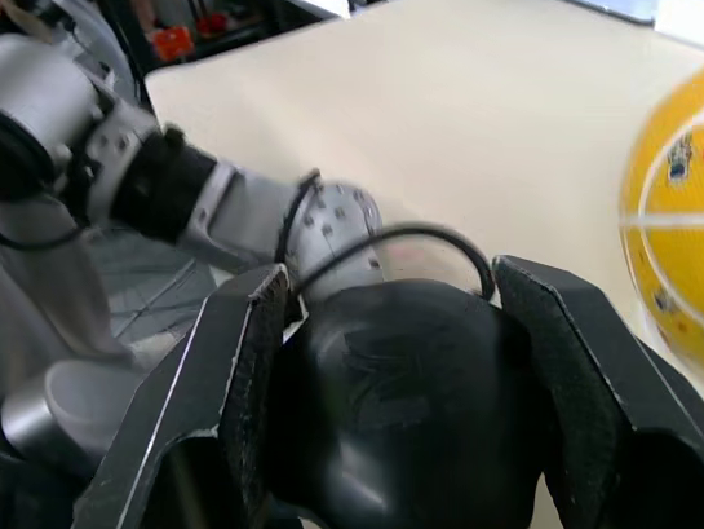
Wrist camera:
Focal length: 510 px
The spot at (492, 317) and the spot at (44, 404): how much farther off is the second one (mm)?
289 mm
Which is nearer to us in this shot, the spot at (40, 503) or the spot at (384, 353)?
the spot at (384, 353)
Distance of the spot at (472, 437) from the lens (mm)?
68 mm
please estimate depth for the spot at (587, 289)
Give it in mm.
76 mm
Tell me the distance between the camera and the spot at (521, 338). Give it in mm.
83 mm
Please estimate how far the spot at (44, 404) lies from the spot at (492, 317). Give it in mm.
396 mm
